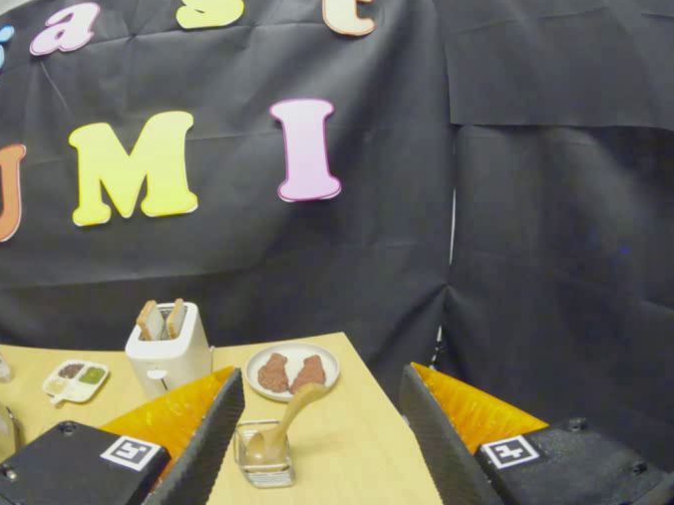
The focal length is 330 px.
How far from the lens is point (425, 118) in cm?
90.7

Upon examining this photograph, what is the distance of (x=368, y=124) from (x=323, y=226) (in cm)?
37.6

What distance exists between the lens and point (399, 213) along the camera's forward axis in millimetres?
953

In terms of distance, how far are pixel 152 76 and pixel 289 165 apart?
0.515 metres

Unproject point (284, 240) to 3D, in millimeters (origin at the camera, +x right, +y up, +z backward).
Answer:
(-143, 37, -871)

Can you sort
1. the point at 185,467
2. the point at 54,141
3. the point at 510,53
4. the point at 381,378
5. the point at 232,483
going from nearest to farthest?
1. the point at 185,467
2. the point at 232,483
3. the point at 54,141
4. the point at 510,53
5. the point at 381,378

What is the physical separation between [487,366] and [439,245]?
1.570 feet

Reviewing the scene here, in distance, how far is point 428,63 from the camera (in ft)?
2.846

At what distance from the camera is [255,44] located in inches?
28.78

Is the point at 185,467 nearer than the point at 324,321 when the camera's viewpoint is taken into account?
Yes

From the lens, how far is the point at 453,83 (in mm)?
883

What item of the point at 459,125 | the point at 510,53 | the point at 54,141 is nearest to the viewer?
the point at 54,141

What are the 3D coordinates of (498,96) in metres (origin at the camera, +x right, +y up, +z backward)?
(0.485, 0.518, -0.753)

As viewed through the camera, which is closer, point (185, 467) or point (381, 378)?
point (185, 467)

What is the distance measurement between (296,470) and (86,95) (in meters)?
1.120

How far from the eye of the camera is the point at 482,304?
0.914 metres

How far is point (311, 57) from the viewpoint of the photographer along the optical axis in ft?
2.596

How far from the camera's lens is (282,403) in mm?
547

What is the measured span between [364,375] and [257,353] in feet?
0.822

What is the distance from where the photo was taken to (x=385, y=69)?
85.1 centimetres

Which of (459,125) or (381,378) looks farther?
(381,378)

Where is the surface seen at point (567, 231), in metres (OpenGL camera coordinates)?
(0.577, 0.057, -0.646)

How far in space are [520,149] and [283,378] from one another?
0.879m
